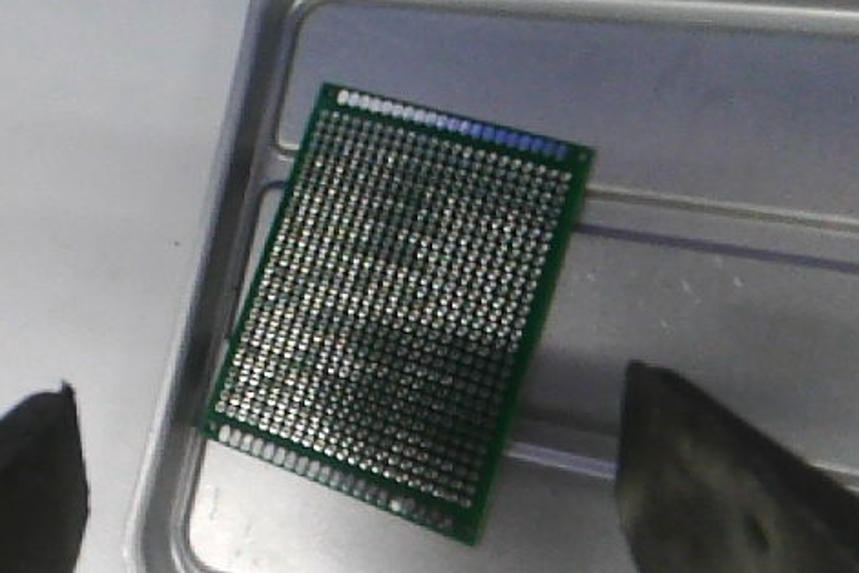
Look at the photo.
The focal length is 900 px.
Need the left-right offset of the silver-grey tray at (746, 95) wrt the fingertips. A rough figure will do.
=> 8 centimeters to the right.
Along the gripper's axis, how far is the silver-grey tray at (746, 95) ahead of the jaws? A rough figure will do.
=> Roughly 8 centimeters.
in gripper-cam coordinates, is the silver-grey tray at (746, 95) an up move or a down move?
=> Up.
